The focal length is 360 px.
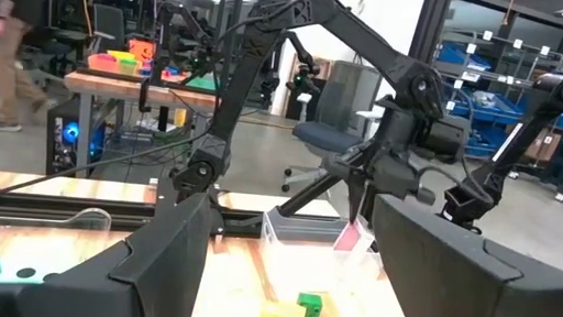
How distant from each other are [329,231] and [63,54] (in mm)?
4080

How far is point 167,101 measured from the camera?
5.659 feet

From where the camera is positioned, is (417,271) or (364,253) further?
(364,253)

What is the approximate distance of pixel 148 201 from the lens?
701 mm

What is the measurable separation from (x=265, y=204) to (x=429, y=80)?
433 mm

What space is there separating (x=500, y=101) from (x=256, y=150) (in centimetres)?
340.4

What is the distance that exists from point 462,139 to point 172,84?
5.225 feet

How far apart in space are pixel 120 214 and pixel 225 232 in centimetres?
19.4

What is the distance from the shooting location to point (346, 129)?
267.8 centimetres

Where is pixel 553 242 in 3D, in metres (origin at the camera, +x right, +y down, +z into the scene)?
(2.339, 0.722, 3.182)

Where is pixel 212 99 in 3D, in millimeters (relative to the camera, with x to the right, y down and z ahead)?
(-345, -295, 1761)

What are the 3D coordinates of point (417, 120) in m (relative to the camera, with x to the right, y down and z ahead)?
(0.213, -0.060, 0.570)

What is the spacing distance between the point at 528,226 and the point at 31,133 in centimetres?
452.2

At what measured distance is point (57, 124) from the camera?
213.8 cm

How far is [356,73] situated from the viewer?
2613 mm

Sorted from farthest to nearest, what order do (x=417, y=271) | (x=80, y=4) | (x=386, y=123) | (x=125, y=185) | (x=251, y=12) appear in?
1. (x=80, y=4)
2. (x=125, y=185)
3. (x=386, y=123)
4. (x=251, y=12)
5. (x=417, y=271)

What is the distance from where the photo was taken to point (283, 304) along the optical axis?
0.492 metres

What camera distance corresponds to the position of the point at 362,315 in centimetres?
55.1

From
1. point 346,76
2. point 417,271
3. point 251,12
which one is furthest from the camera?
point 346,76

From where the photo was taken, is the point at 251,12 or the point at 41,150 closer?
the point at 251,12

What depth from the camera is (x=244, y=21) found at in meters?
0.514

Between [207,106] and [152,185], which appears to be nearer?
[152,185]

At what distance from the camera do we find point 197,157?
59.9cm
